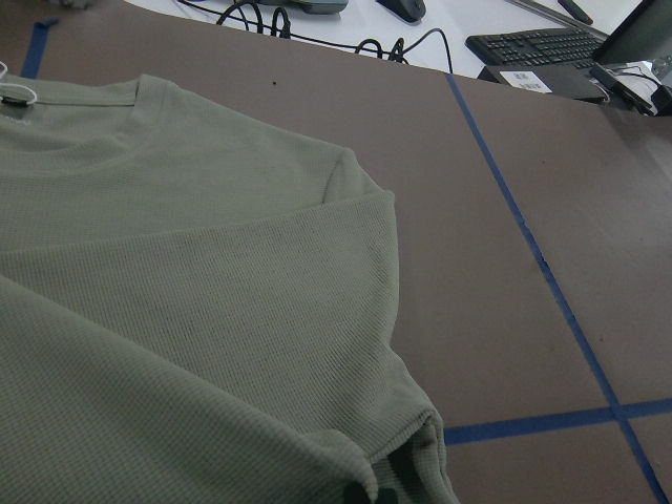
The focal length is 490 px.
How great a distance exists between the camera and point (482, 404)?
0.311 meters

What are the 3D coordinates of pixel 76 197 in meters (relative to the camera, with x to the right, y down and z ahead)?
(-0.160, -0.035, 0.299)

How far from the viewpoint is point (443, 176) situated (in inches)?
17.48

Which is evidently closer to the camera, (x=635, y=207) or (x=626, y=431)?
(x=626, y=431)

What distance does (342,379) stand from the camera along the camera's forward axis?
0.941 feet

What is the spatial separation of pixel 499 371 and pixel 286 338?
0.490 feet

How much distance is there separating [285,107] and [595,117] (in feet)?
1.450

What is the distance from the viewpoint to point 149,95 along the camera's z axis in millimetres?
369

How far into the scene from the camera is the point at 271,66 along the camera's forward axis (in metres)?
0.455

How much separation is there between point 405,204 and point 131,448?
276 millimetres

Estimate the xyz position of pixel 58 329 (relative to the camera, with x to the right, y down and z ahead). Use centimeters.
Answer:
(-12.8, 3.4, 22.4)

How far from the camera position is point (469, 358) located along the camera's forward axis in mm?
330

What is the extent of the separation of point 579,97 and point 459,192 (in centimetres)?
44.6

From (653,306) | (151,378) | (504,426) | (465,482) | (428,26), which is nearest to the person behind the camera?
(151,378)

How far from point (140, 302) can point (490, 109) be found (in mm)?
442

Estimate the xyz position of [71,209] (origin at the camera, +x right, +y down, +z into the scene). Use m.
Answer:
(-0.159, -0.027, 0.294)

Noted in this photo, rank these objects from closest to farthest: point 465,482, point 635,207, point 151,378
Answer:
point 151,378 → point 465,482 → point 635,207

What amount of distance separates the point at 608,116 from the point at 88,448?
705mm

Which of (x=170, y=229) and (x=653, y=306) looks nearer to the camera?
(x=170, y=229)

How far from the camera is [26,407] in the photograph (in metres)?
0.211

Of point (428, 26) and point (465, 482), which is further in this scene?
point (428, 26)

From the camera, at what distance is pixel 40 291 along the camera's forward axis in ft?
0.839

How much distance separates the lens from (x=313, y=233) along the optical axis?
1.127 ft
